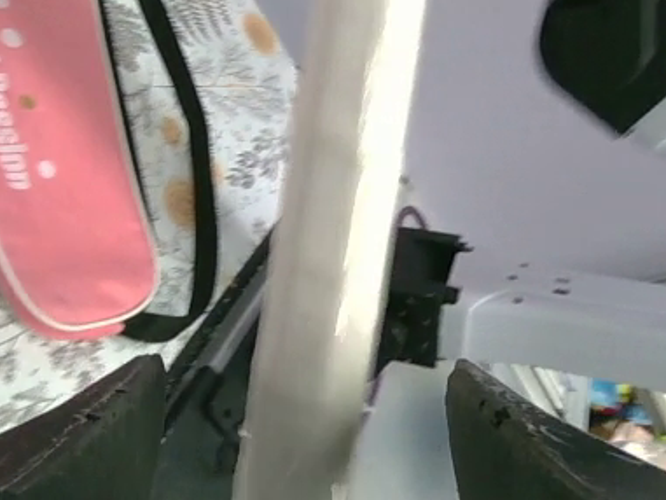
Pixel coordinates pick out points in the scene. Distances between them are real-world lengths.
Kindly provide the distance between the spot at pixel [399, 481] and the spot at pixel [299, 168]. A rough figure will do.
=> Approx. 519 millimetres.
How far apart, point to point, are the spot at pixel [458, 420] and the spot at pixel [656, 357]? A rough figure will do.
=> Approx. 300 millimetres.
Which is at a greater distance from the camera, the spot at pixel [399, 481] or the spot at pixel [656, 357]?
=> The spot at pixel [399, 481].
I'd like the distance from the camera to the spot at pixel [46, 84]. A rough figure will do.
=> Approx. 398 millimetres.
Find the distance between the spot at pixel [46, 84] and the spot at pixel [586, 240]. A rough figure will do.
=> Approx. 574 millimetres.
The spot at pixel [299, 168] — depth? A rough figure will do.
=> Approx. 133 millimetres.
